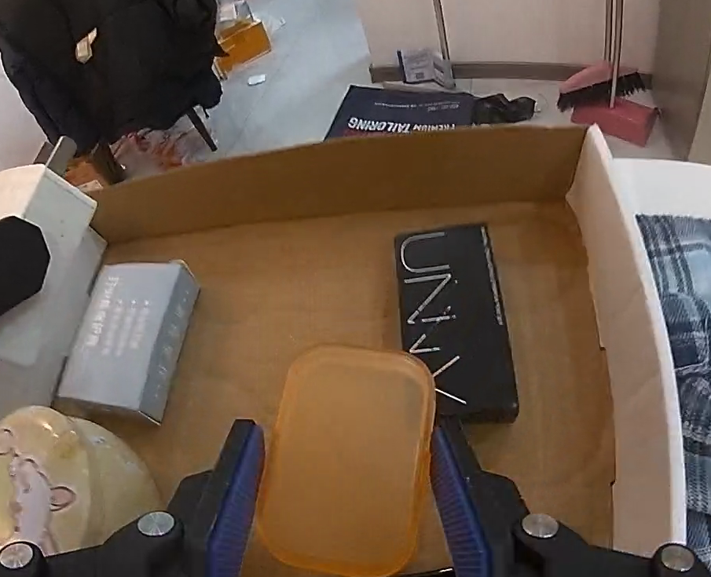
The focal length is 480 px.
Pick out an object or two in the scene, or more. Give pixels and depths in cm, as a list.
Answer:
- orange lid (348,462): 11.0 cm
- black case (454,327): 14.7 cm
- cardboard box (344,162): 18.0 cm

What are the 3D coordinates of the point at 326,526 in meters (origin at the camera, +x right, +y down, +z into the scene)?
(-0.007, 0.056, 0.104)

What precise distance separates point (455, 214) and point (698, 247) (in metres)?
0.105

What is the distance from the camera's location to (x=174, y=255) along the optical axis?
0.216 metres

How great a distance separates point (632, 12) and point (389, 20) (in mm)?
761

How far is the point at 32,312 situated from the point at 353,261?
12.2cm

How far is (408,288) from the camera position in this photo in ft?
0.518

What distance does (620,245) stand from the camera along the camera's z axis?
0.130 m

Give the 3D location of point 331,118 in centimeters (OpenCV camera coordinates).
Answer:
(-7.4, -55.6, 151.4)

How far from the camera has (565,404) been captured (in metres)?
0.142

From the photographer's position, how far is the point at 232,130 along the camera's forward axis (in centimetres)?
162.7

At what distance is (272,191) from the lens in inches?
7.69

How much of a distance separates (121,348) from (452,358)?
0.124m

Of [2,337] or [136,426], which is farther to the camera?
[136,426]

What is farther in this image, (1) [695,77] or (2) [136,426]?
(1) [695,77]

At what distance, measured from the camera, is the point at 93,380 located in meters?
0.168

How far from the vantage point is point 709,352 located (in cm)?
12.9

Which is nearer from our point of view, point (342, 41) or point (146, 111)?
point (146, 111)
